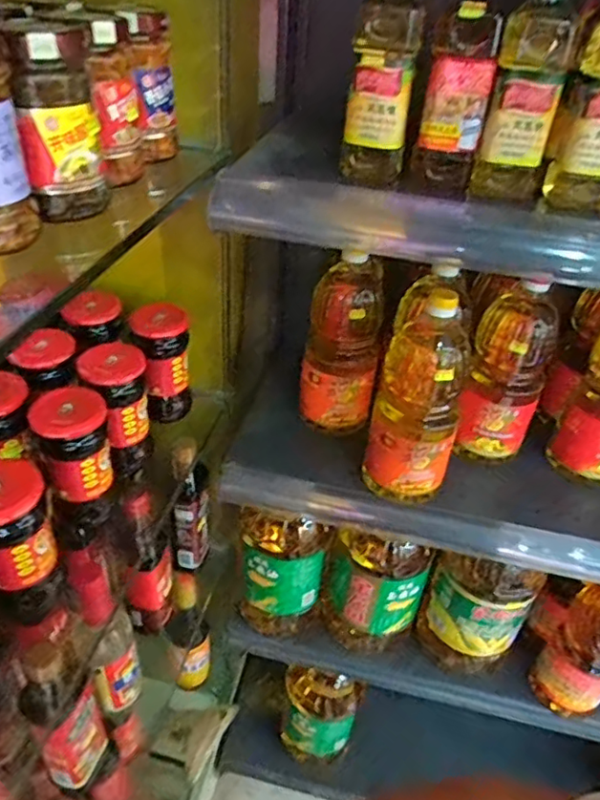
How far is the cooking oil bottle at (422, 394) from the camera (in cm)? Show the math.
Edges: (440, 286), (401, 500)
True size ≈ 26.1 cm
Size in pixels = sqrt((440 - 401)^2 + (500 - 286)^2) = 218 px
Focal length ≈ 590 px
Distance from the camera = focal length * true size / size in pixels = 590 * 26.1 / 218 = 70.6 cm
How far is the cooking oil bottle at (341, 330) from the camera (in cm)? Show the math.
Edges: (357, 249), (329, 431)
True size ≈ 26.0 cm
Size in pixels = sqrt((357 - 329)^2 + (431 - 249)^2) = 184 px
Distance from the camera = focal length * true size / size in pixels = 590 * 26.0 / 184 = 83.4 cm
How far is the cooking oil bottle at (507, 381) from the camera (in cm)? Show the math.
Edges: (531, 279), (485, 459)
True size ≈ 24.8 cm
Size in pixels = sqrt((531 - 485)^2 + (459 - 279)^2) = 186 px
Distance from the camera = focal length * true size / size in pixels = 590 * 24.8 / 186 = 78.7 cm
